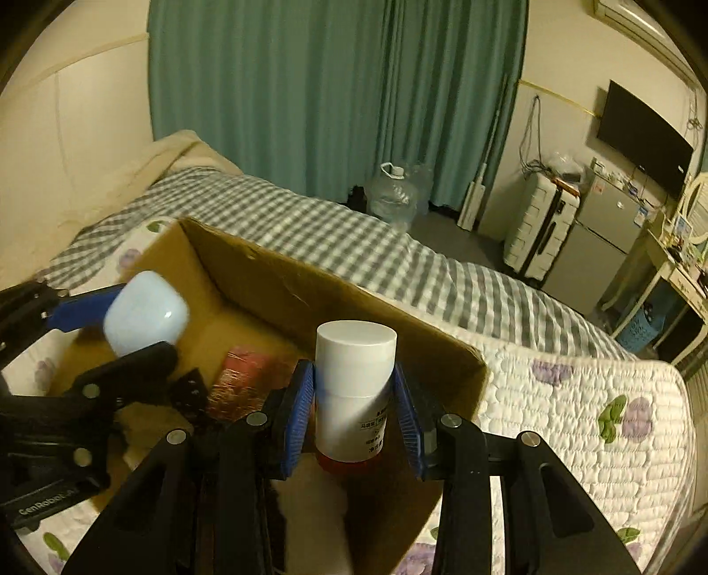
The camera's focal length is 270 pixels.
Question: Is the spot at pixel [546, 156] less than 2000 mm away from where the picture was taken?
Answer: yep

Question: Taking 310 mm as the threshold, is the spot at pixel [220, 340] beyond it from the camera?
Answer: nope

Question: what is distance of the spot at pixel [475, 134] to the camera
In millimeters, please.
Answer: 1488 mm

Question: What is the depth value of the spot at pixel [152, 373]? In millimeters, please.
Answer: 93 mm

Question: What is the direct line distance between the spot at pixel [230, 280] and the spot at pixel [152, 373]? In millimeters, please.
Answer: 119 mm

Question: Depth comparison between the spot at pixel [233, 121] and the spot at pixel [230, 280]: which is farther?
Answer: the spot at pixel [233, 121]

